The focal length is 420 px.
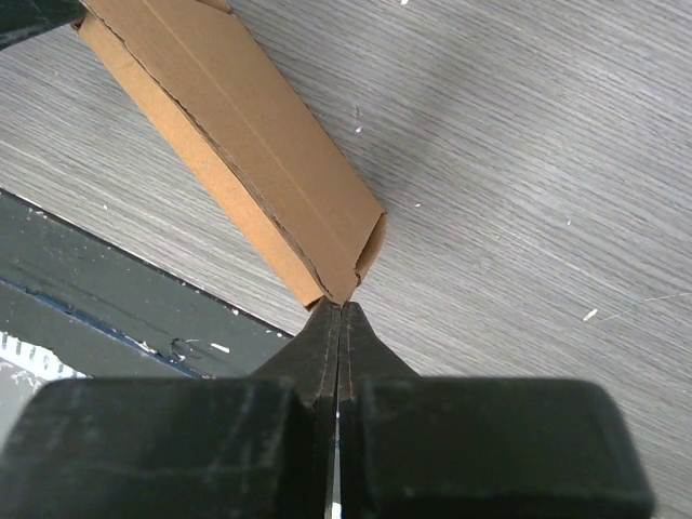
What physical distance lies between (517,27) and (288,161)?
12.2cm

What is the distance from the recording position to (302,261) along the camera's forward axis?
143 millimetres

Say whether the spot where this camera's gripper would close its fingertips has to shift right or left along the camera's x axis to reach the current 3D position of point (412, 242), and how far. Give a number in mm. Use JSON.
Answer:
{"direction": "right", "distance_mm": 38}

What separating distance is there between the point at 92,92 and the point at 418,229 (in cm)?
19.4

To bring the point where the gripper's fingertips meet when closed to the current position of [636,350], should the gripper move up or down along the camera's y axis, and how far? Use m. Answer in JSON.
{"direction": "down", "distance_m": 0.032}

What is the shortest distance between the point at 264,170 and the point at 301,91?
0.279 feet

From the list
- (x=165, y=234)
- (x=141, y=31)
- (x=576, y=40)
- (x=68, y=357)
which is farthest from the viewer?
(x=68, y=357)

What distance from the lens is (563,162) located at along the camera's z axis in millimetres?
204

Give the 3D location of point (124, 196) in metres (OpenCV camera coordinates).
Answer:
(-0.132, -0.037, 0.249)

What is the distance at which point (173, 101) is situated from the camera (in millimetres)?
132

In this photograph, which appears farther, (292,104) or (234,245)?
(234,245)

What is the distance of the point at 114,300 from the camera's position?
0.275m

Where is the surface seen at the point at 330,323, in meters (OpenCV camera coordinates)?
(-0.005, 0.018, 0.117)

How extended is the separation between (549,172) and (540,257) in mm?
45

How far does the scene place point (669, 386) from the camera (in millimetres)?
232

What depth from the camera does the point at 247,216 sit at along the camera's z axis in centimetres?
14.6

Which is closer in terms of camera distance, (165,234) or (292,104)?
(292,104)

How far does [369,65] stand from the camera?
204mm

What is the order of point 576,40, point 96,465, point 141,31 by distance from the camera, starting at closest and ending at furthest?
point 96,465
point 141,31
point 576,40

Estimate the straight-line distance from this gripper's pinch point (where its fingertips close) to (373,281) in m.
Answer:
0.094

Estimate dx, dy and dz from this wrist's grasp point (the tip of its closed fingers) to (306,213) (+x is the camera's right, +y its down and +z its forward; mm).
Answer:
(-12, -35, 6)

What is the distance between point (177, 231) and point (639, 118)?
0.810 ft

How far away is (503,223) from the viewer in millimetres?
219

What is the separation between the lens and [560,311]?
0.751 feet

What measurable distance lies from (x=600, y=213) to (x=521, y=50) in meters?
0.088

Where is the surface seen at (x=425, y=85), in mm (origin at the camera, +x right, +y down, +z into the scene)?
(37, -83, 203)

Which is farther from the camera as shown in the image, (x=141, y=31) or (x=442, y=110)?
(x=442, y=110)
